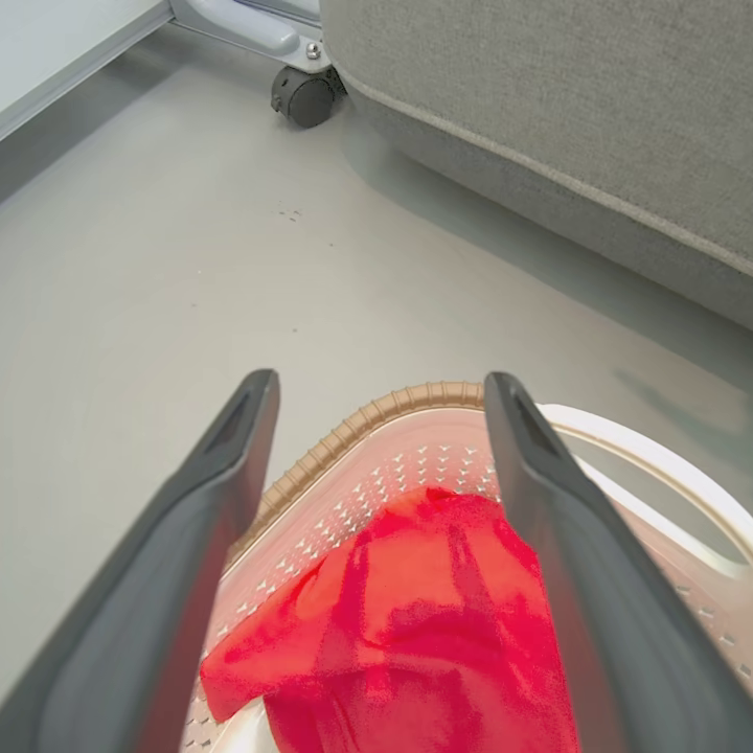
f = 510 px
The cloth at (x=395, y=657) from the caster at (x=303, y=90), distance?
The direct distance between the cloth at (x=395, y=657) and the caster at (x=303, y=90) works out to 19.4 inches.

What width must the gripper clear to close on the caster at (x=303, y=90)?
A gripper closing on the caster at (x=303, y=90) needs an opening of about 2.5 inches.

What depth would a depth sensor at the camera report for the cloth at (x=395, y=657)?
In this image, the depth of the cloth at (x=395, y=657) is roughly 8.9 inches.

